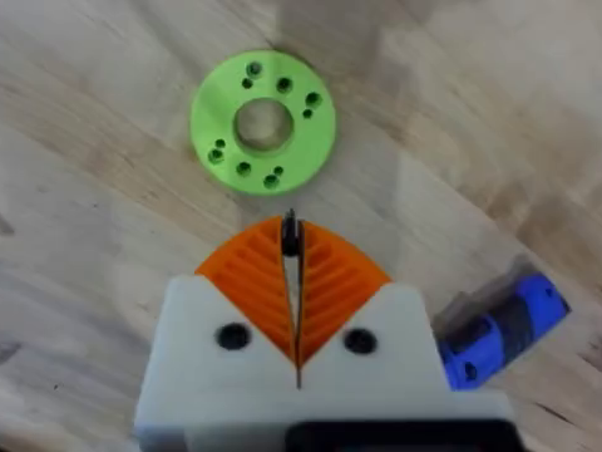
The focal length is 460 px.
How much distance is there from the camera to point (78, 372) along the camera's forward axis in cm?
37.0

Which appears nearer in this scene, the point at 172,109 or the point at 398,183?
the point at 172,109

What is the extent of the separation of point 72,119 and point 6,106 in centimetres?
3.8

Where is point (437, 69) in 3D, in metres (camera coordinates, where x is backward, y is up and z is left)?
(-0.292, 0.100, -0.086)

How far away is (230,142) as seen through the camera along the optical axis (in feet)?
0.917

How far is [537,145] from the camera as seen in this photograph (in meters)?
0.323

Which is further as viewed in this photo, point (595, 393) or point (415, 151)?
point (595, 393)

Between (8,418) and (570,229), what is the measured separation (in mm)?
482

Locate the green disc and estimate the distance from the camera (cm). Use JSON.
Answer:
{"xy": [264, 122], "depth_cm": 29.4}

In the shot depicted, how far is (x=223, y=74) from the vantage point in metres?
0.262

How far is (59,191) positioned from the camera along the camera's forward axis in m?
0.303

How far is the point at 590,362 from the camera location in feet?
1.380

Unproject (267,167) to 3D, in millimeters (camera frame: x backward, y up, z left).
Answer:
(-289, 37, 21)

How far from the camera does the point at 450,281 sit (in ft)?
1.207

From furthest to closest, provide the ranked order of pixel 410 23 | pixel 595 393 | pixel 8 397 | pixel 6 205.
1. pixel 595 393
2. pixel 8 397
3. pixel 6 205
4. pixel 410 23

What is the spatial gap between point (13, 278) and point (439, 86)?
0.326m

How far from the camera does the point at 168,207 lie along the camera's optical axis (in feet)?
1.037

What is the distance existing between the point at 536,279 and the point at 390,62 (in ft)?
0.647

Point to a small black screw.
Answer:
(290, 235)
